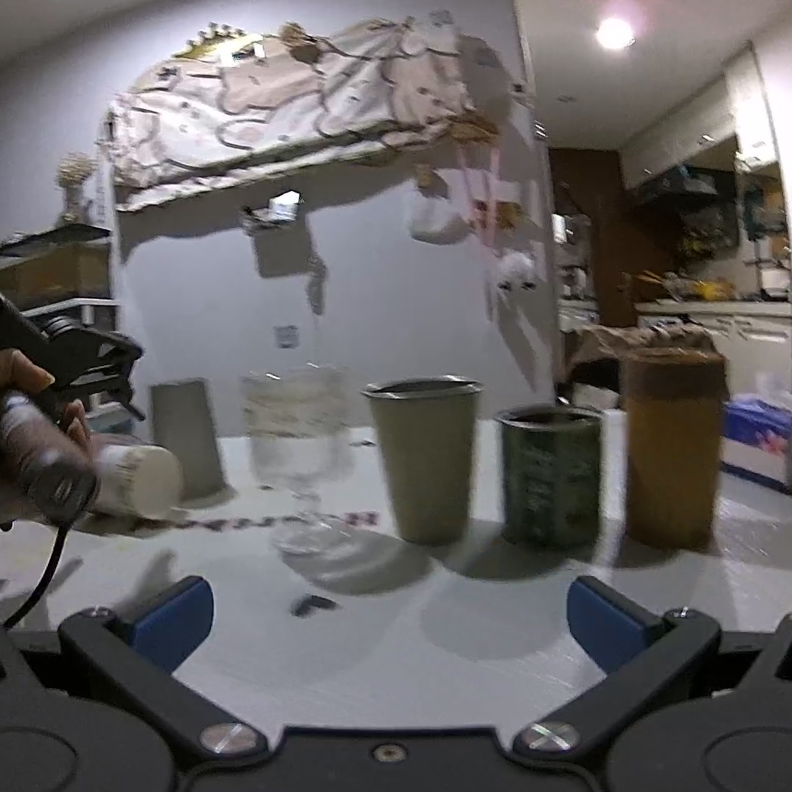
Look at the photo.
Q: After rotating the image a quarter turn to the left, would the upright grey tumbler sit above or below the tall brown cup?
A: below
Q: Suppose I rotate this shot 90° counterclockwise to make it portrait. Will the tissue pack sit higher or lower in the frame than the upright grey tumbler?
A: higher
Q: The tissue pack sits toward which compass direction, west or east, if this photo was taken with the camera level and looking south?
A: west
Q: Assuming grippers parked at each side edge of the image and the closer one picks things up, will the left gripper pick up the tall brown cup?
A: no
